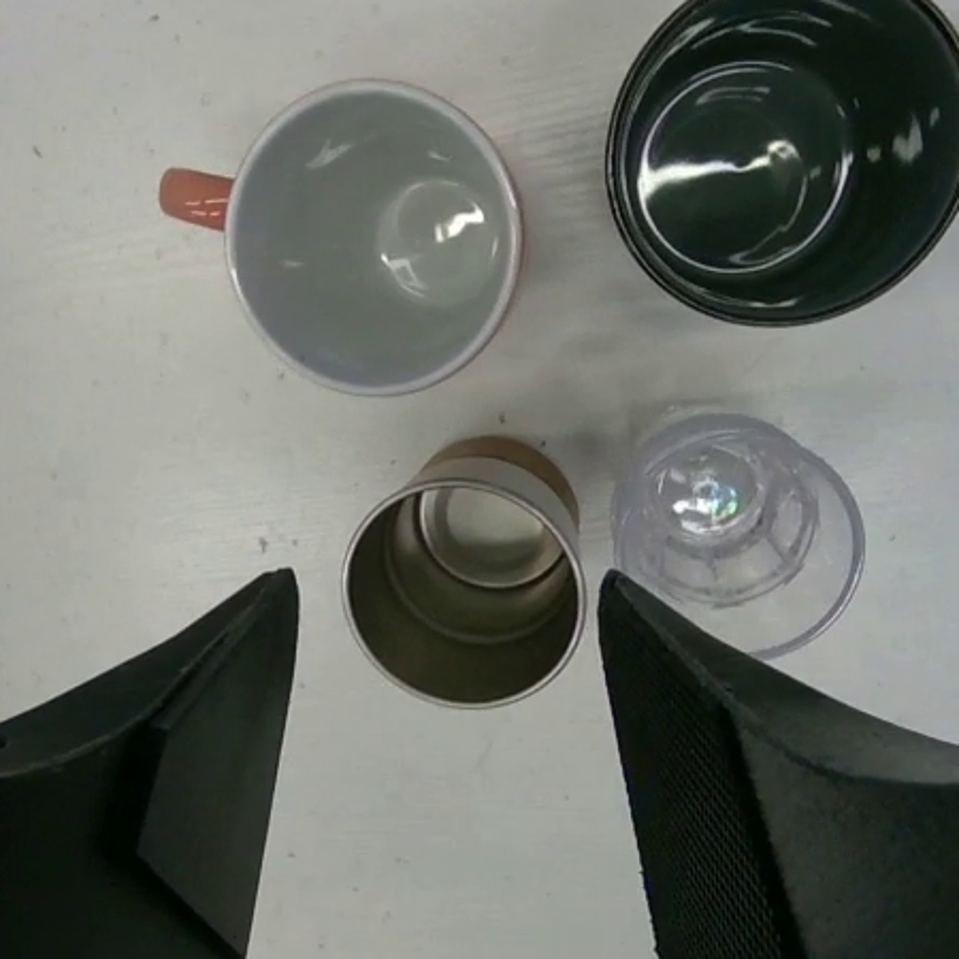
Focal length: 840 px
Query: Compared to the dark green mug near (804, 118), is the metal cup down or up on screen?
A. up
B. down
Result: B
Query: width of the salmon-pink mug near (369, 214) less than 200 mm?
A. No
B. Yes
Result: B
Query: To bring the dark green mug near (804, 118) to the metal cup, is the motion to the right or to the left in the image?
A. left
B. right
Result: A
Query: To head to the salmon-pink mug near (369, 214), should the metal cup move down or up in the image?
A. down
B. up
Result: B
